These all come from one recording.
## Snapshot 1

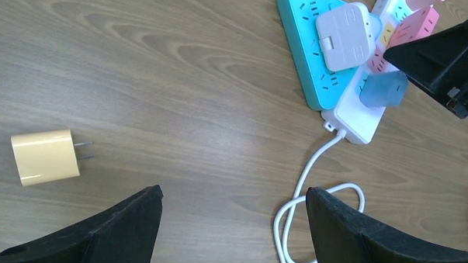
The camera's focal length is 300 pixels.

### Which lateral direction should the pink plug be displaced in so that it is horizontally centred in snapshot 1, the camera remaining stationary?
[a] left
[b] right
[a]

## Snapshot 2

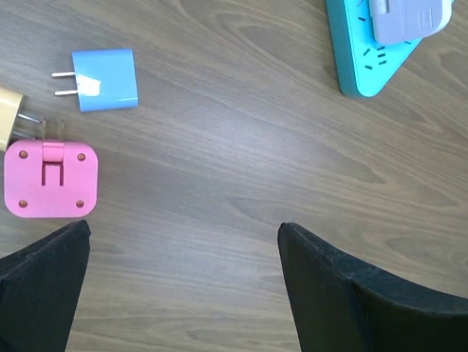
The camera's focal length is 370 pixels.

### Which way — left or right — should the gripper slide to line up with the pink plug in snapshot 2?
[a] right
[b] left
[b]

